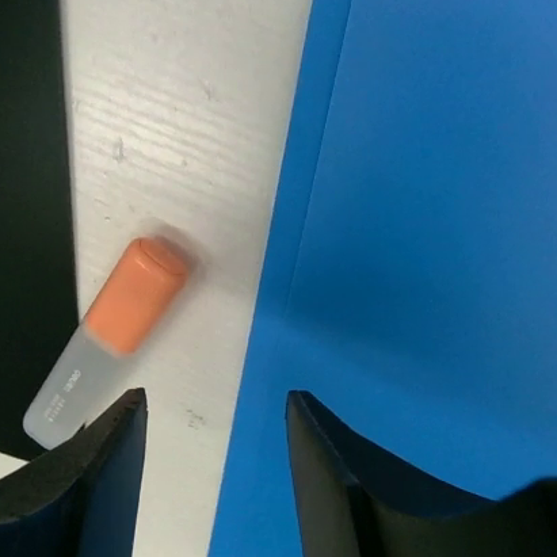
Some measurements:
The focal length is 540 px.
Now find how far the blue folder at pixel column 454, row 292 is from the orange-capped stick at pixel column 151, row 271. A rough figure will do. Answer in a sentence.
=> Going straight from the orange-capped stick at pixel column 151, row 271 to the blue folder at pixel column 454, row 292 covers 10 centimetres.
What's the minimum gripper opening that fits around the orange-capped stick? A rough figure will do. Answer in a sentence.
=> The orange-capped stick is roughly 2 centimetres across.
